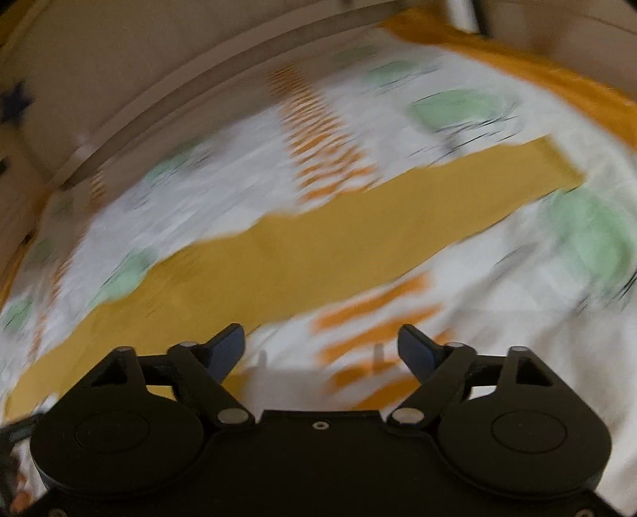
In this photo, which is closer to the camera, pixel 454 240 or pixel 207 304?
pixel 454 240

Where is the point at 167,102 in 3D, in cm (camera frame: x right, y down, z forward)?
(-60.4, -62.4, 91.9)

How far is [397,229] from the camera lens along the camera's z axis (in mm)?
266

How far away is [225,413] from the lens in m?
0.058

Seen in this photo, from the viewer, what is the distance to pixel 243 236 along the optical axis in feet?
1.143

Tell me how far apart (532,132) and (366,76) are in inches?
16.47

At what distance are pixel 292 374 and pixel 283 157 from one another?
343 millimetres

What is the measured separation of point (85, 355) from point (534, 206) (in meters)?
0.631

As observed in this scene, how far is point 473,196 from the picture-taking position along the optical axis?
25.4 centimetres

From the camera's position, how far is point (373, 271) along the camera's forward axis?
251 millimetres

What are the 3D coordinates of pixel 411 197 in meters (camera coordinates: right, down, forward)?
(0.088, -0.064, 0.281)

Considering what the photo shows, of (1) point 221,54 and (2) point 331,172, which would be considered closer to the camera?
(2) point 331,172

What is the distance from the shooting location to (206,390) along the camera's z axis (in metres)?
0.067

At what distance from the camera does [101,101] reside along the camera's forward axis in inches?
33.07

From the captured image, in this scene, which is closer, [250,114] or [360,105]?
[360,105]

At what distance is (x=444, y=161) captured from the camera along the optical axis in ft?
0.987

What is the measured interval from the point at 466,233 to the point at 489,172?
0.299 ft

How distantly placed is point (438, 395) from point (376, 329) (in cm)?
15.3

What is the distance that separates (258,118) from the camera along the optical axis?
0.648 metres

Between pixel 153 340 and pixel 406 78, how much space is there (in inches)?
23.97

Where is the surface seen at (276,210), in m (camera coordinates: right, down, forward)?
(-0.058, -0.064, 0.363)

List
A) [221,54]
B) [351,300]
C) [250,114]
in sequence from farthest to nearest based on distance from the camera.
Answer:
[221,54] > [250,114] > [351,300]

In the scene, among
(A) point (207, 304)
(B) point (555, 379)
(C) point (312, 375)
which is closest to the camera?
(B) point (555, 379)
